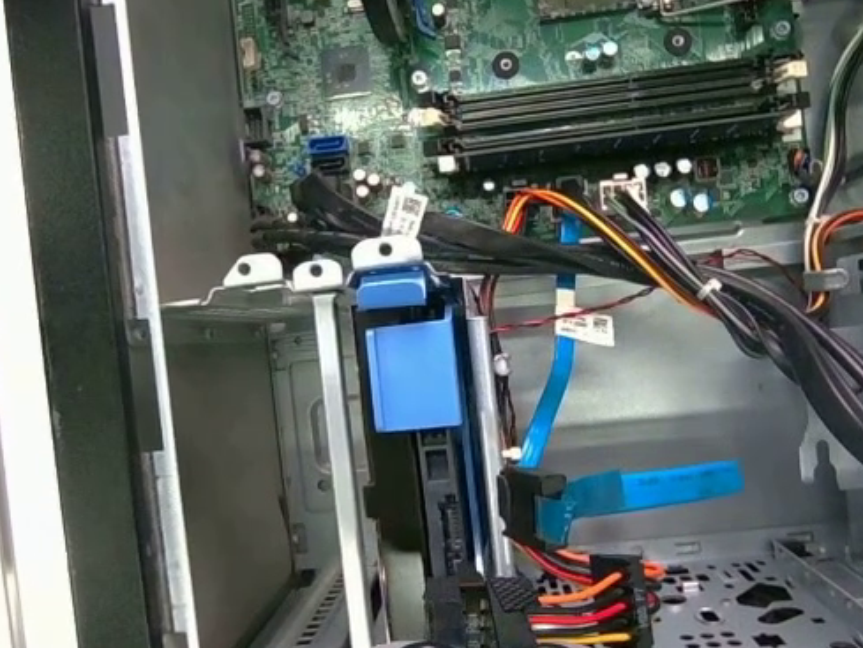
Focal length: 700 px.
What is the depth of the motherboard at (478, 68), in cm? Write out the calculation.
Physical size ≈ 24.0 cm
Opposite edges: (240, 68), (803, 68)
Size in pixels = 803 - 240 = 563 px
Distance = focal length × physical size / size in pixels = 700 × 24.0 / 563 = 29.8 cm
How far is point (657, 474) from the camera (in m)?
0.20
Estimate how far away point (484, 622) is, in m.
0.15
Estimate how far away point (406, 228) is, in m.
0.24
